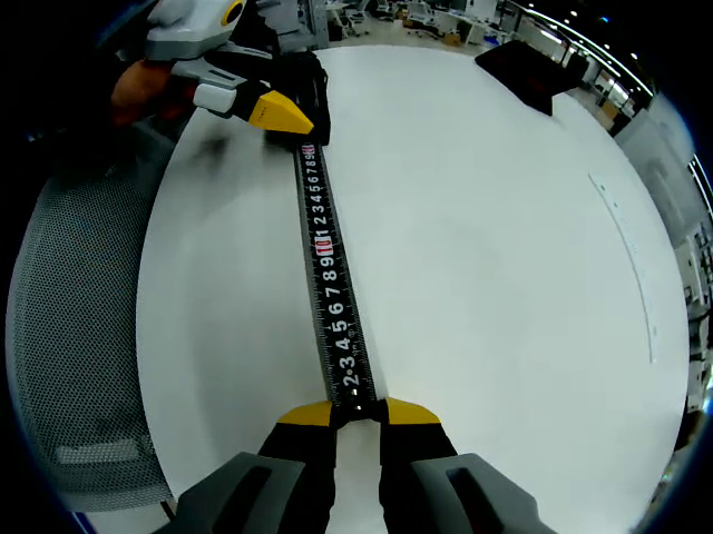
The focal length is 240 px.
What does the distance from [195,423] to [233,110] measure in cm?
22.3

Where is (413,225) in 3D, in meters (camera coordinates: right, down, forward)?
(0.038, -0.040, 0.154)

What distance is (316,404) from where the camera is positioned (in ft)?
0.314

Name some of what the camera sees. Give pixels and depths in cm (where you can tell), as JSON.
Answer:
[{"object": "mesh chair", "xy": [78, 368]}, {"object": "blade", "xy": [329, 289], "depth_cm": 12.3}, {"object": "case", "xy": [303, 90], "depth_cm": 14.1}]

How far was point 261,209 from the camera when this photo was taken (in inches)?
6.38

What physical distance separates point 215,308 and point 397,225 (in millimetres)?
138

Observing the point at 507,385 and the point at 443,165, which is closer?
the point at 507,385

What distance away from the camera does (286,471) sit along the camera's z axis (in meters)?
0.050

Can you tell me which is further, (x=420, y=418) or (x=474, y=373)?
(x=474, y=373)

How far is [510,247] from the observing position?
0.149 meters

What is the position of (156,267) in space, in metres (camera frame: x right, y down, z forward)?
(-0.179, -0.015, 0.152)

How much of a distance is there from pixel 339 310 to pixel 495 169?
0.609 feet

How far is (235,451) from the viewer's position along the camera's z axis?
0.113 meters

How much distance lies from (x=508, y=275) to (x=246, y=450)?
8.46 inches

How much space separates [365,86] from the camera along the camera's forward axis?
8.36 inches

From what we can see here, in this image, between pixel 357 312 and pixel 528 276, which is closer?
pixel 357 312

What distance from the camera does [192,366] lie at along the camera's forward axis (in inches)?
5.10

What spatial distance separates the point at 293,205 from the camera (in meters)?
0.162
